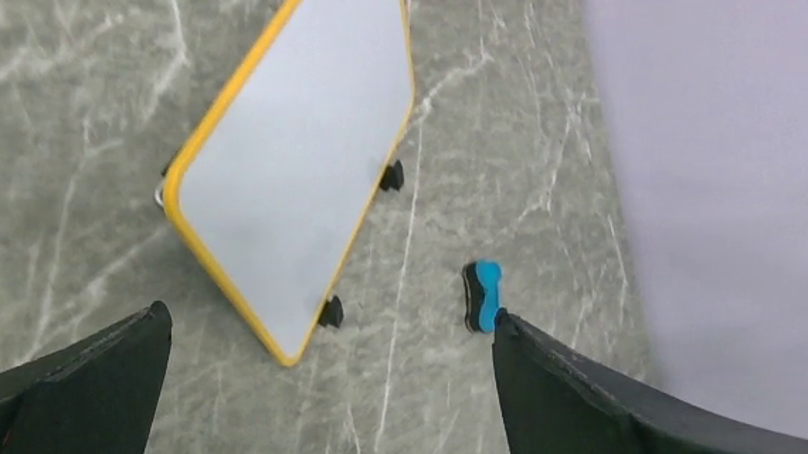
the whiteboard at (271, 187) left/right of gripper: Left
the whiteboard at (271, 187) ahead of fingertips along the tool axis: 16.2 cm
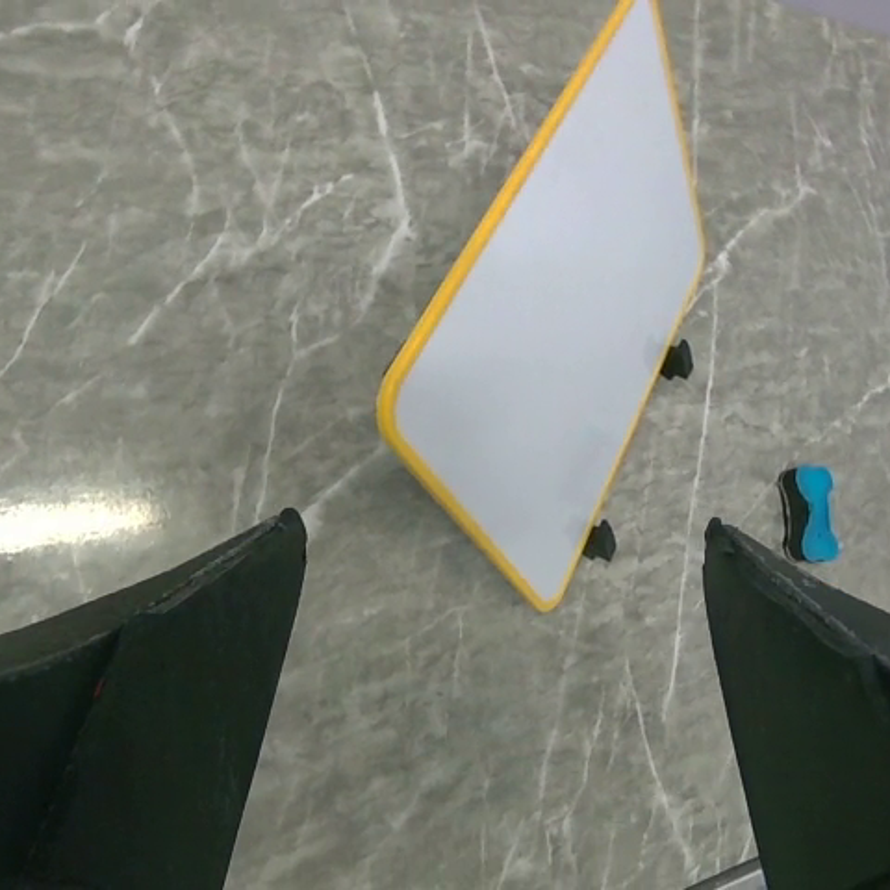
the blue eraser at (813, 542) left/right of gripper: Right
the blue eraser at (813, 542) ahead of fingertips along the tool axis: 21.2 cm
